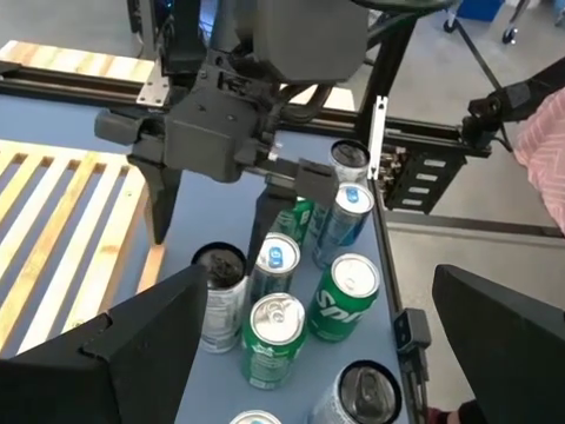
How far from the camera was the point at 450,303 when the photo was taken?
97 millimetres

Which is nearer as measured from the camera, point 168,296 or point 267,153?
point 168,296

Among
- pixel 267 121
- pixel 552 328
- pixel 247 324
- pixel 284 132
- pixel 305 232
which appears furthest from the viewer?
pixel 284 132

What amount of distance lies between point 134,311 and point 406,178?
848 millimetres

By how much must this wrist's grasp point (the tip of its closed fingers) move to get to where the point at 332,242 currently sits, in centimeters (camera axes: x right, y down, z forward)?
(5.7, 2.1, 41.2)

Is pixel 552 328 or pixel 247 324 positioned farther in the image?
pixel 247 324

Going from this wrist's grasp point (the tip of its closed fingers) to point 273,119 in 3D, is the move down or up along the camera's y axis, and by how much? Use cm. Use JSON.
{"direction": "up", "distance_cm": 8.6}

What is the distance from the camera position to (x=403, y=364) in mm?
486

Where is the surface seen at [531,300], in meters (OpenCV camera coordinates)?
(0.054, 0.019, 0.080)

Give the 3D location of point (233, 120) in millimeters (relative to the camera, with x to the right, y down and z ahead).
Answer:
(-31, -57, 241)

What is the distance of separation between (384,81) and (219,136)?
560 millimetres

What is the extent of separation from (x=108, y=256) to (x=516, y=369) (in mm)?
338

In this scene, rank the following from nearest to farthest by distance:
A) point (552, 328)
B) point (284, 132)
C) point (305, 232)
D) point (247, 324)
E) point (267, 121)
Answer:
1. point (552, 328)
2. point (267, 121)
3. point (247, 324)
4. point (305, 232)
5. point (284, 132)

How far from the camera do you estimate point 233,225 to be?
61.5cm

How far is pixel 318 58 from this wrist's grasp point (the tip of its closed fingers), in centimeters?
13.7

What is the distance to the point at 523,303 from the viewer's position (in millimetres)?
78

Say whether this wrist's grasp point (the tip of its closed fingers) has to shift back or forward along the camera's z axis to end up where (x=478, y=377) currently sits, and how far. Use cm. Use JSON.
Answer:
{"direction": "back", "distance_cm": 2.4}

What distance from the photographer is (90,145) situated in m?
0.679

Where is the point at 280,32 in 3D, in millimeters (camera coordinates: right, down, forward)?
(-1, -91, 192)

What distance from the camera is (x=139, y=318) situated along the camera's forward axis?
0.072m

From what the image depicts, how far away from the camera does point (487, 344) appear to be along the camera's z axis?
82 millimetres

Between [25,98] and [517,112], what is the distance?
3.097 ft

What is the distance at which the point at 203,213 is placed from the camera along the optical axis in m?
0.622

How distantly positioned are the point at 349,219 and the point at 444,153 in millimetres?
440

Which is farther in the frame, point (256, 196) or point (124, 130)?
point (256, 196)

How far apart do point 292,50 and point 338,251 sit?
0.392m

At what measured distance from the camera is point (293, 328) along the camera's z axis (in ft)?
1.228
